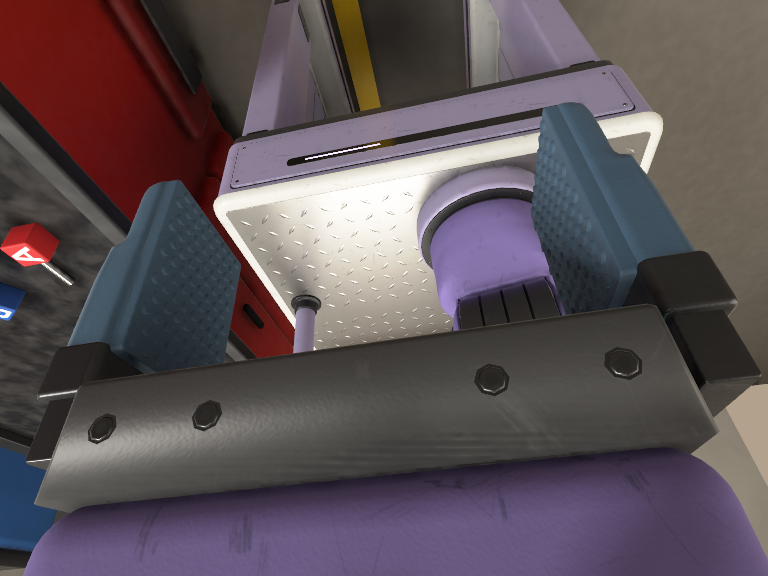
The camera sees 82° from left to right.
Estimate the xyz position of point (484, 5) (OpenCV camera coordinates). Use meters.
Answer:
(0.248, -0.696, 1.092)

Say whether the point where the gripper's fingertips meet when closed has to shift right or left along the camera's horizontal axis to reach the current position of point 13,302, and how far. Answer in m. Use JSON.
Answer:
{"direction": "left", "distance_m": 0.649}

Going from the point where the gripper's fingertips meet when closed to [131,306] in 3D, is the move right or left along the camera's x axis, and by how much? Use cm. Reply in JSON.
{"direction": "left", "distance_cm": 4.9}

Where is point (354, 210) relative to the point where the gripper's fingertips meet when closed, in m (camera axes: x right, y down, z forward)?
(-0.035, -0.079, 0.470)

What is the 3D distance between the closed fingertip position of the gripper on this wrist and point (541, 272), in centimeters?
42.2

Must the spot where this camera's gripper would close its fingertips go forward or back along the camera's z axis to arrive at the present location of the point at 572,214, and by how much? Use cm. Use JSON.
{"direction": "back", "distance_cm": 3.2}

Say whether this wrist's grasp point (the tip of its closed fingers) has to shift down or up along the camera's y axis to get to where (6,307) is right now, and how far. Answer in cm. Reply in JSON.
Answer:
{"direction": "down", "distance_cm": 6.0}

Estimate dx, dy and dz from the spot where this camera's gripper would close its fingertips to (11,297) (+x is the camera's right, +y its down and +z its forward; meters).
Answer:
(-0.653, 0.043, 0.654)

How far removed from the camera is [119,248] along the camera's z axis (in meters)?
0.106

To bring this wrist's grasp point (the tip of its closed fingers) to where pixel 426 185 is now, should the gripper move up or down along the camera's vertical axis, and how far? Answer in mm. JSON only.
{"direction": "up", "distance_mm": 106}

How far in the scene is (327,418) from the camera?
0.210 feet

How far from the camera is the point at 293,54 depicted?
3.022 feet

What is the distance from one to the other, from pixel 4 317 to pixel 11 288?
2.11 inches

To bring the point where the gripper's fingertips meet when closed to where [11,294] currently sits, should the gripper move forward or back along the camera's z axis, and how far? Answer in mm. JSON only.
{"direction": "forward", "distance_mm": 656}

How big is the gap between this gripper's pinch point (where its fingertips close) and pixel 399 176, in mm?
445

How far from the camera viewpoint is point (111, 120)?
910mm

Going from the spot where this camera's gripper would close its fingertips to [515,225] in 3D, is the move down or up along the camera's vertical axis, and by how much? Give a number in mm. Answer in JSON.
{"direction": "up", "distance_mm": 47}

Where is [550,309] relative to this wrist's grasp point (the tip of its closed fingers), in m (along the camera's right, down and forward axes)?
(0.172, 0.048, 0.318)

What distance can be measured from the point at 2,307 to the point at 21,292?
0.040 meters

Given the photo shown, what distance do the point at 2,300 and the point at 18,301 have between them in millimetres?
22
